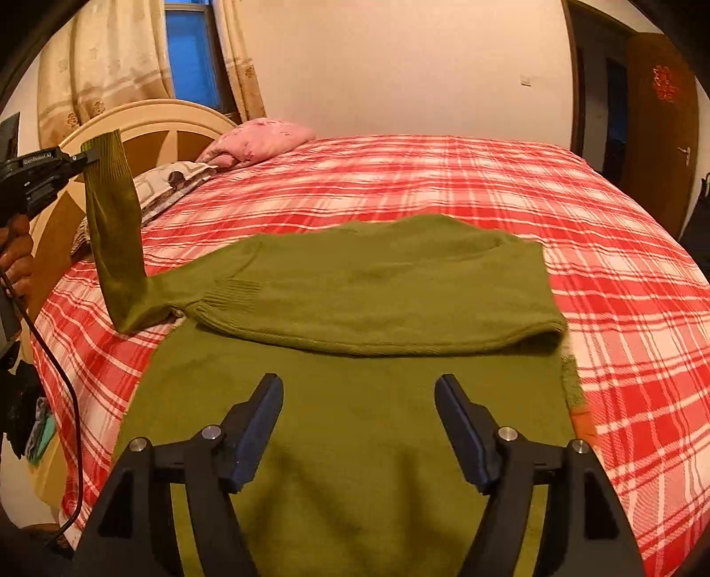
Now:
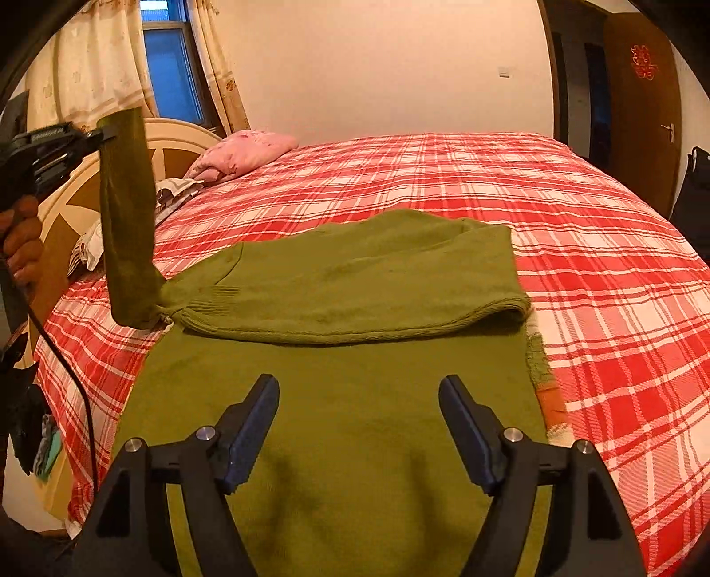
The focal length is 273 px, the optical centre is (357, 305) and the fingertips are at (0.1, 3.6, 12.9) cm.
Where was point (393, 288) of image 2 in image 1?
[431, 299]
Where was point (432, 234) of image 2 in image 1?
[467, 243]
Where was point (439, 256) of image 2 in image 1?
[476, 268]
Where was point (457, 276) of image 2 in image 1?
[496, 292]
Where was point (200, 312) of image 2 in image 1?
[217, 308]
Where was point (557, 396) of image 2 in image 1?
[588, 419]
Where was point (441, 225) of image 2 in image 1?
[476, 235]
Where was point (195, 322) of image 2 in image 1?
[211, 319]
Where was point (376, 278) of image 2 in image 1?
[411, 286]
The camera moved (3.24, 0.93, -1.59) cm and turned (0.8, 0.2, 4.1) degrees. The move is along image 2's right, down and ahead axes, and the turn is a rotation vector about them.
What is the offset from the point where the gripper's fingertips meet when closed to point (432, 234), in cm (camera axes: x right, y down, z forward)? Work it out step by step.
In image 1: (467, 243)
Lens distortion: too large to triangulate
Depth: about 32.0 cm
Right of the camera: about 9.2 cm
Down from the camera: about -8.8 cm
From the fingertips = (right, down, depth) - fingertips = (9.2, -8.8, 32.0) - (0.1, 3.6, 12.9) = (9.1, -12.4, 19.1) cm
Between the fingers? no
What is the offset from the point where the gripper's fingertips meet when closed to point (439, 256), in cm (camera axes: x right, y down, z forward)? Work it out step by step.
In image 1: (476, 268)
Lens distortion: too large to triangulate
Depth: about 28.5 cm
Right of the camera: about 8.9 cm
Down from the camera: about -5.3 cm
From the fingertips = (right, down, depth) - fingertips = (8.9, -5.3, 28.5) - (0.1, 3.6, 12.9) = (8.8, -8.9, 15.6) cm
Between the fingers? no
